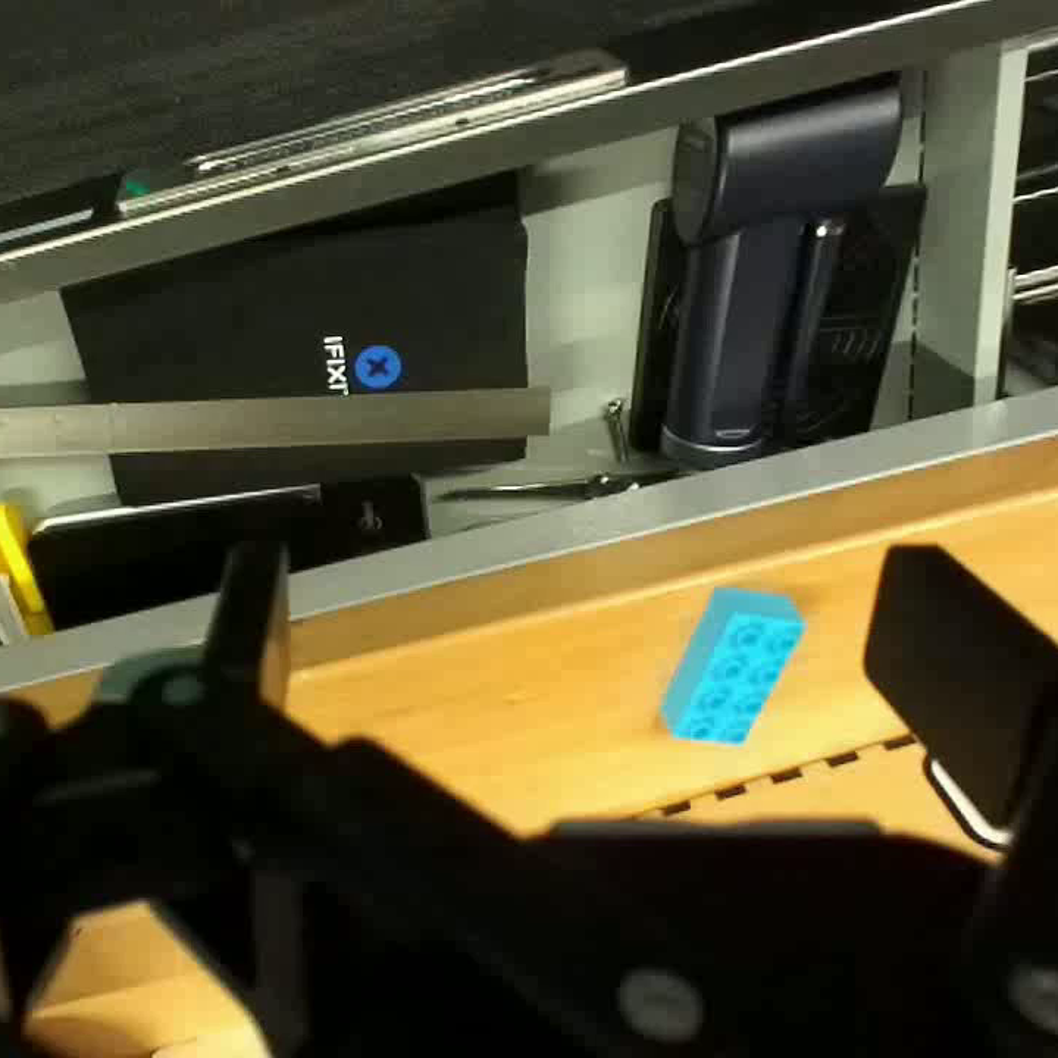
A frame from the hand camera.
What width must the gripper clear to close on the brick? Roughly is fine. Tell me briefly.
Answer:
The brick is roughly 4 cm across.
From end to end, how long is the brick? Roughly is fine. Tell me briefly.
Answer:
The physical length of the brick comes to roughly 7 cm.
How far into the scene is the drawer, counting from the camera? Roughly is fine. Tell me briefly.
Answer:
In this image, the depth of the drawer is roughly 45 cm.
